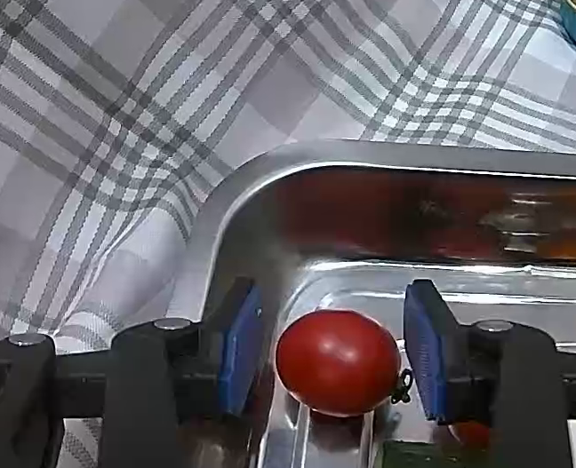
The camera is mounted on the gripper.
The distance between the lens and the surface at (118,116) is 25 centimeters.
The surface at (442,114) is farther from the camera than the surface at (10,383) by 20 centimeters.
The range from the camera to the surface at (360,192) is 22 centimeters.
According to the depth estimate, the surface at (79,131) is 24 centimeters from the camera.
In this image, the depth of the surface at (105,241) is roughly 25 centimeters.
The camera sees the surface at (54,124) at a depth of 23 centimeters.
